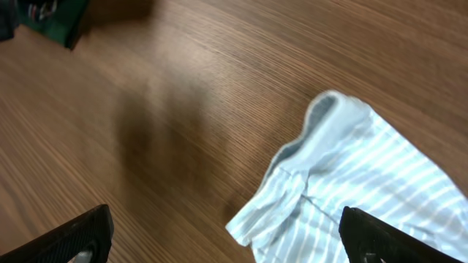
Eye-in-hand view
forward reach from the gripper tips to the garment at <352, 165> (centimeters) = 12.5
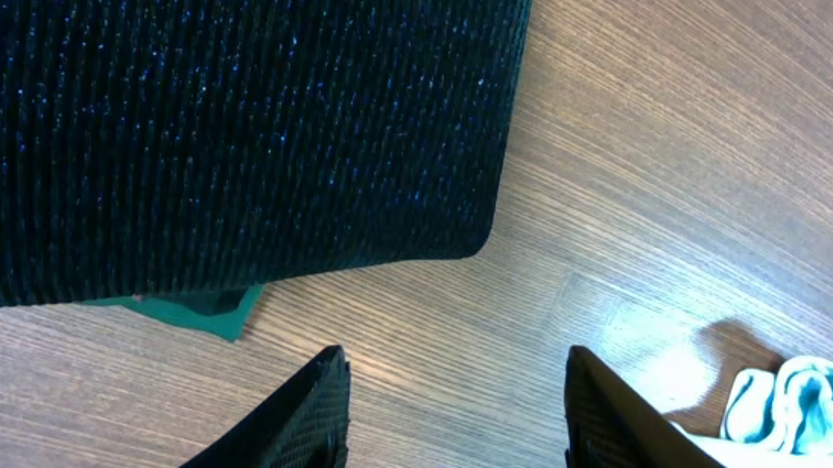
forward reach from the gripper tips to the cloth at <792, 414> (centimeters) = 16.1
